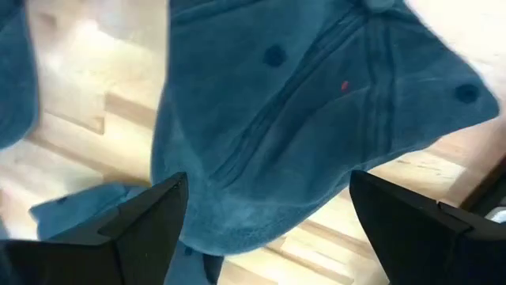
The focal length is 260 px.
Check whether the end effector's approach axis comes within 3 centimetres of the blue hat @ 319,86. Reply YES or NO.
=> NO
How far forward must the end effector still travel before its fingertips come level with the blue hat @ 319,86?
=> About 65 millimetres along the axis.
